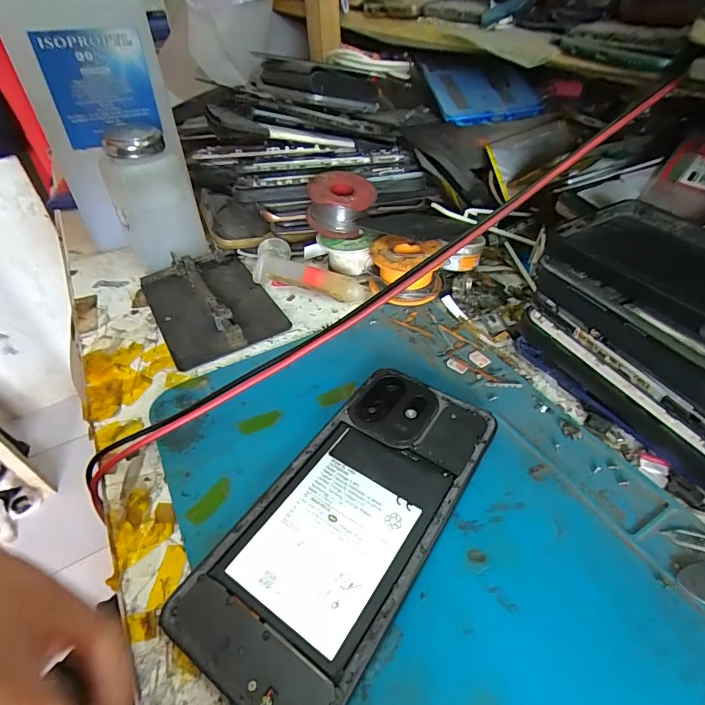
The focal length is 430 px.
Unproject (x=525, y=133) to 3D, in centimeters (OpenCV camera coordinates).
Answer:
(14.8, -18.6, 37.0)

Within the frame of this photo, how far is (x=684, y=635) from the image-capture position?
0.160m

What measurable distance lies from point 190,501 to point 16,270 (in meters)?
1.364

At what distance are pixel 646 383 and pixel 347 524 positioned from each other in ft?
0.487

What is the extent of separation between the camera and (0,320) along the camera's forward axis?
1.281m

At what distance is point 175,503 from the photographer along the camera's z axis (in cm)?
20.6

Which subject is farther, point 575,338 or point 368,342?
point 368,342

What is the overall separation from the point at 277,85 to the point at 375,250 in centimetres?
22.3

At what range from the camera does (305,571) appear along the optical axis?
6.84 inches

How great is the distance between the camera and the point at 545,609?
0.169m

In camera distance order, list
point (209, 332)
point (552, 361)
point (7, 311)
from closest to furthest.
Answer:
1. point (552, 361)
2. point (209, 332)
3. point (7, 311)

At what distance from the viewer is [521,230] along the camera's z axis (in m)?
0.343

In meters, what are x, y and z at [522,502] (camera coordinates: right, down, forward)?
(0.079, 0.069, 0.201)

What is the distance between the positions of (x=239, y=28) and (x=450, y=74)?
23.9cm

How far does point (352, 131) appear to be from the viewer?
373mm

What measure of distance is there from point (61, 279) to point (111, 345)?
3.888 ft

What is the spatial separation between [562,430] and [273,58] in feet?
1.306

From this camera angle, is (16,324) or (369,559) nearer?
(369,559)

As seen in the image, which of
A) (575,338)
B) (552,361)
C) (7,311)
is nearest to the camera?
(575,338)

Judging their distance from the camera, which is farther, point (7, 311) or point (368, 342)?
point (7, 311)

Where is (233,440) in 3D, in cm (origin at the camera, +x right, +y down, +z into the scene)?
(-6.4, 4.7, 23.2)

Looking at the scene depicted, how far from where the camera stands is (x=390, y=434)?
219 millimetres

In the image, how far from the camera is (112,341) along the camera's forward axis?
0.299 metres
